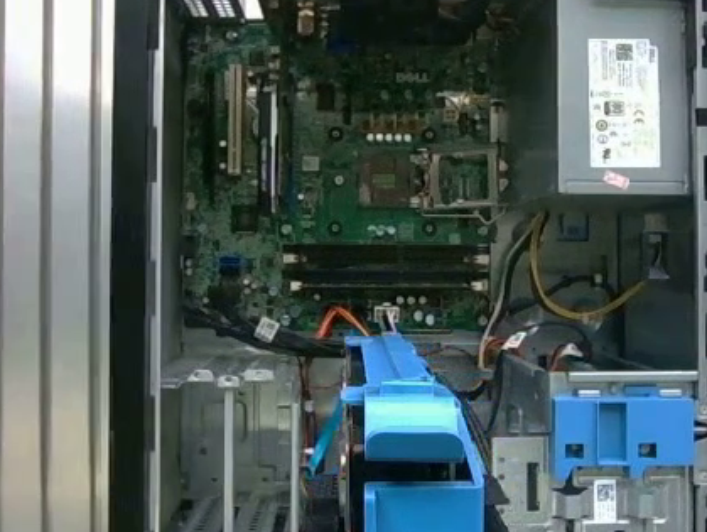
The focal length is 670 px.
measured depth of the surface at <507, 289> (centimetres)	53.3
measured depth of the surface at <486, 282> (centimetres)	53.1
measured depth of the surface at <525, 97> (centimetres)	46.5
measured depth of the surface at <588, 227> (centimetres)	54.7
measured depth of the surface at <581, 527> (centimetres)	39.0
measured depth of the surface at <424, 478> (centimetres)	12.3
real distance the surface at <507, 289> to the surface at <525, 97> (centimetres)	15.3
